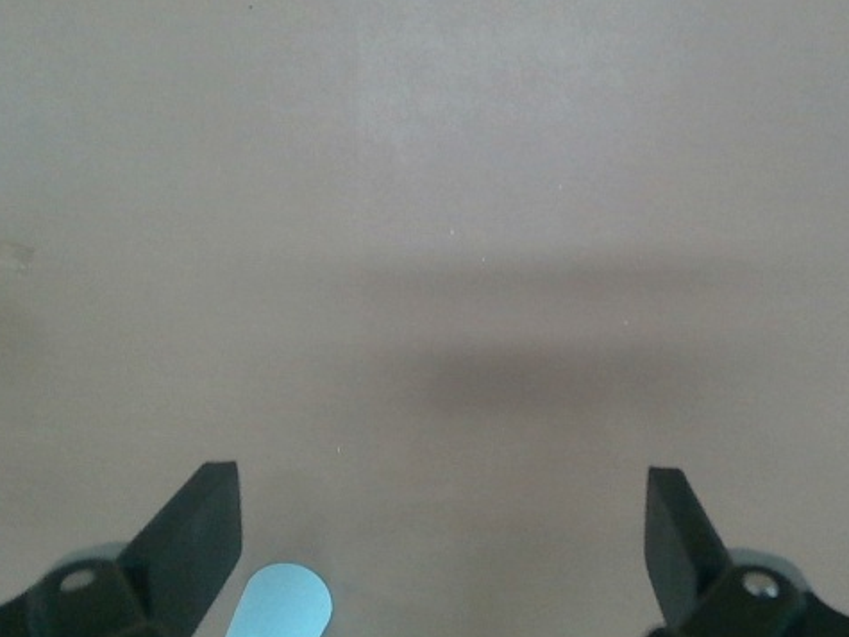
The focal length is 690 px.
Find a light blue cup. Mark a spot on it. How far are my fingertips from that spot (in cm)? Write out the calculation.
Where the fingertips would meet: at (450, 482), depth: about 16.4 cm
Light blue cup: at (277, 612), depth: about 53.2 cm
Forward = object depth - fingertip depth = 53.2 - 16.4 = 36.8 cm
Right of the fingertips: about -15.8 cm
Down from the fingertips: about 23.7 cm
Straight-line distance = sqrt(forward^2 + right^2 + down^2) = sqrt(36.8^2 + (-15.8)^2 + 23.7^2) = 46.5 cm
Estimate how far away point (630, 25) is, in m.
0.521
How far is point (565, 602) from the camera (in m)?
0.579
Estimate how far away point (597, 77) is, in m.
0.526
